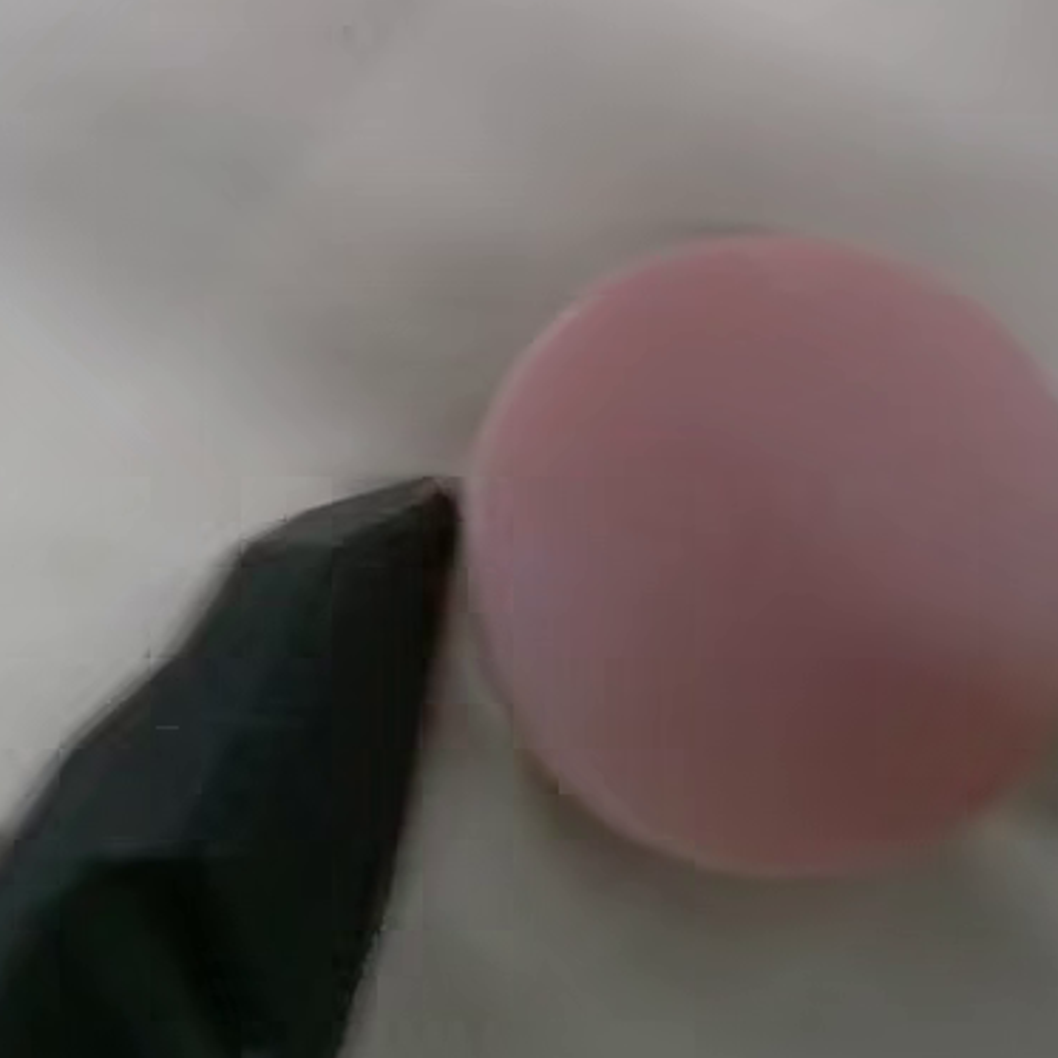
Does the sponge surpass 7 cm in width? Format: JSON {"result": false}
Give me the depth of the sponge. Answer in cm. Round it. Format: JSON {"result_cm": 8}
